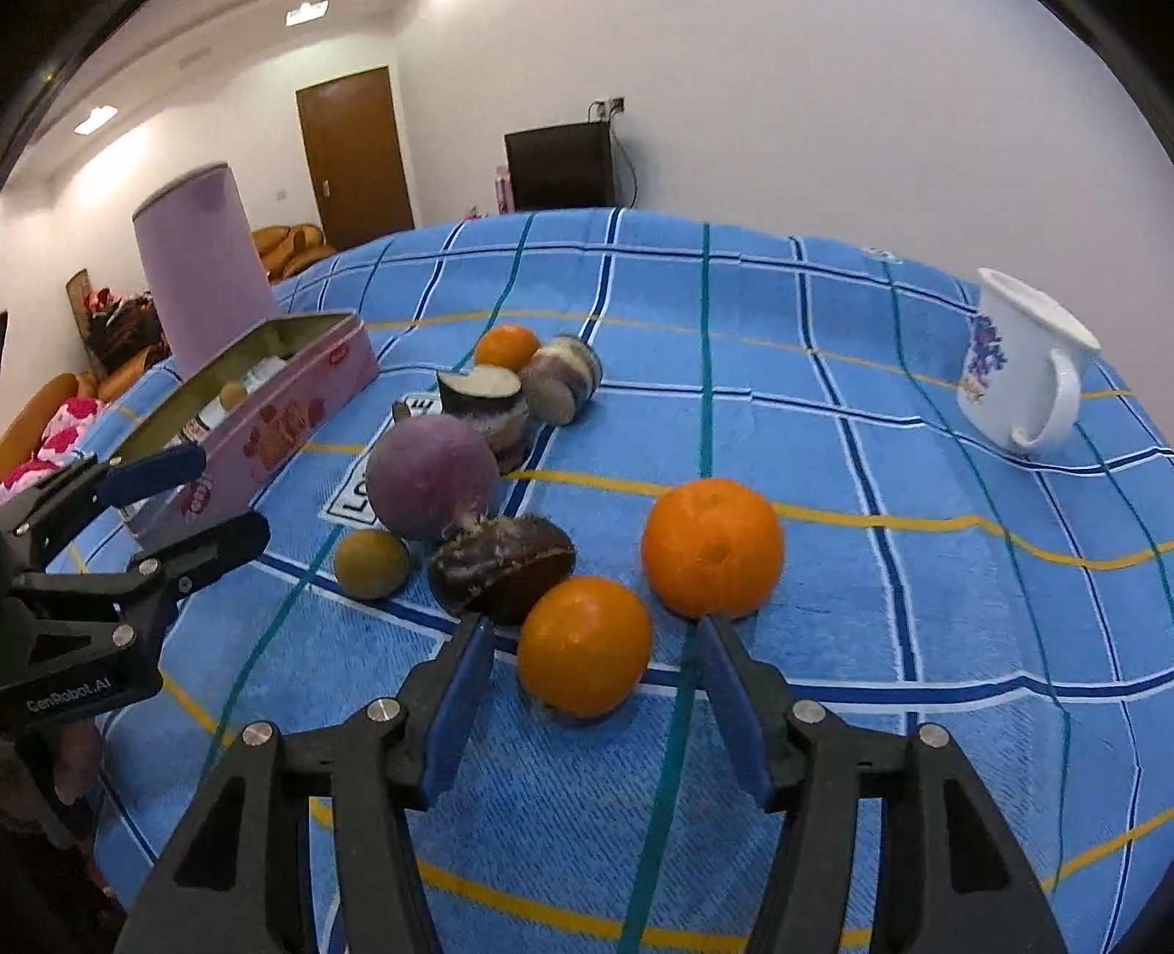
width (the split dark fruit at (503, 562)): 39 millimetres.
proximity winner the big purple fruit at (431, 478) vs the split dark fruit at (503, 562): The split dark fruit.
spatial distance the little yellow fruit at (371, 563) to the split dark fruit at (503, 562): 61 millimetres.
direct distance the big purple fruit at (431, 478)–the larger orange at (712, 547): 92 millimetres.
